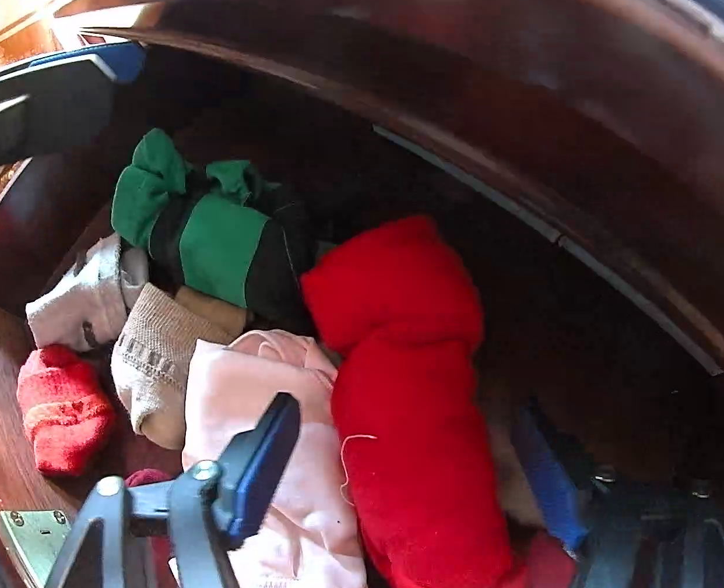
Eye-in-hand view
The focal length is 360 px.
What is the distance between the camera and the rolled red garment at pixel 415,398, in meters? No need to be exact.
I'd estimate 0.13 meters.
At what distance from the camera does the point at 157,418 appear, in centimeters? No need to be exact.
Somewhere near 15 centimeters.
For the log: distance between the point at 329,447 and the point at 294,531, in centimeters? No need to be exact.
4 centimeters or so.
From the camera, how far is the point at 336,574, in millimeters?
It's about 122 millimeters away.
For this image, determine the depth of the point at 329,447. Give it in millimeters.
I'd estimate 143 millimeters.
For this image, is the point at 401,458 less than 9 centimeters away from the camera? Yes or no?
No.
